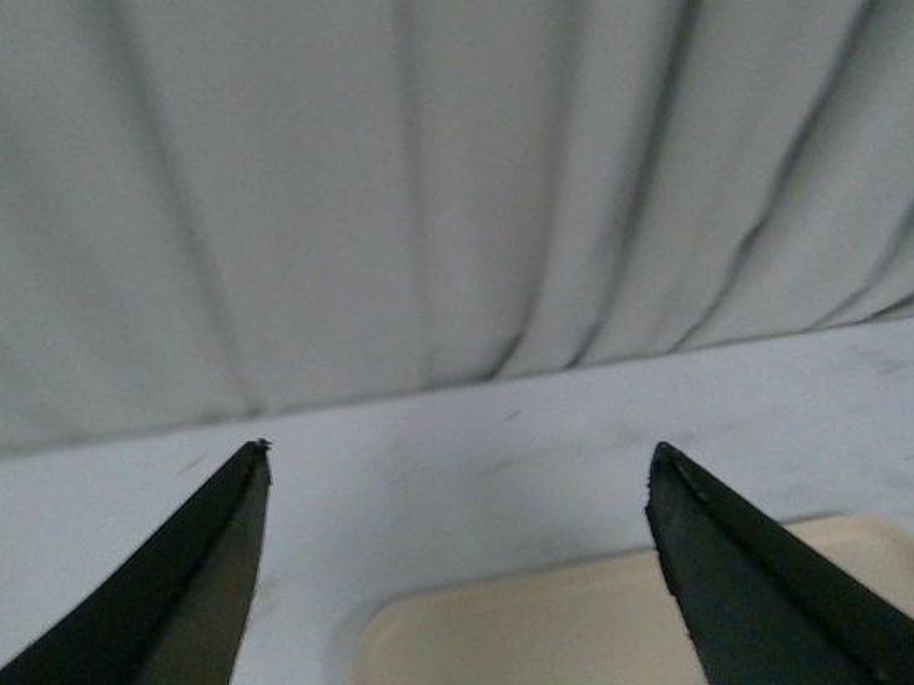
In the image seen by the wrist camera, must the arm shift upward or downward to aim at the plate at (x=518, y=619)?
=> down
Should the end effector go left or right so it's aligned with the plate at (x=518, y=619)?
=> right
How far to go forward till I'm level with the plate at (x=518, y=619)? [mm] A rough figure will do. Spell it out.
=> one hundred thirty-seven millimetres
